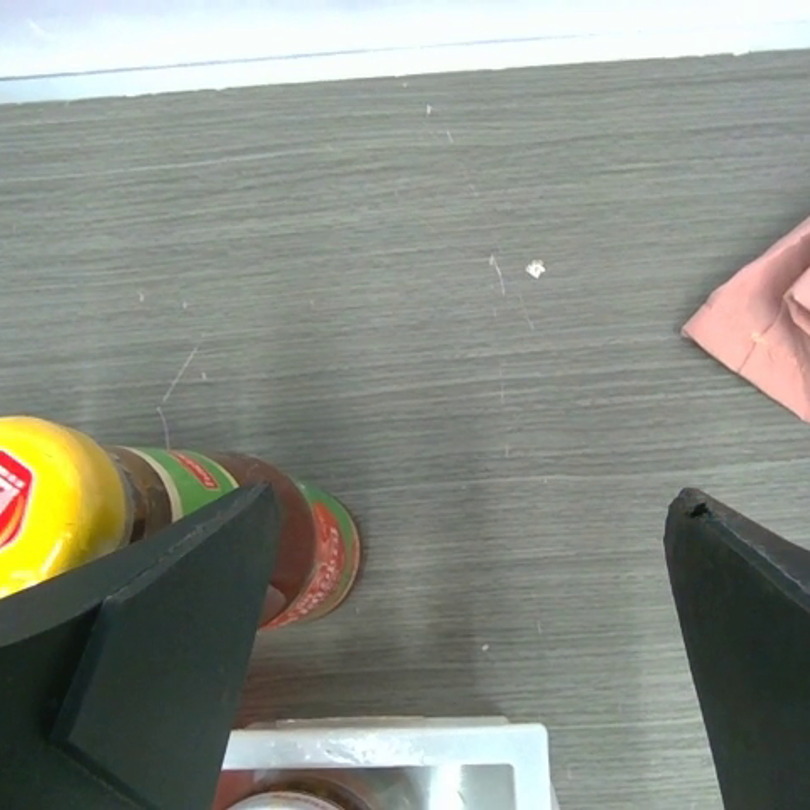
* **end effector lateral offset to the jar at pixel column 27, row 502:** left by 0.07 m
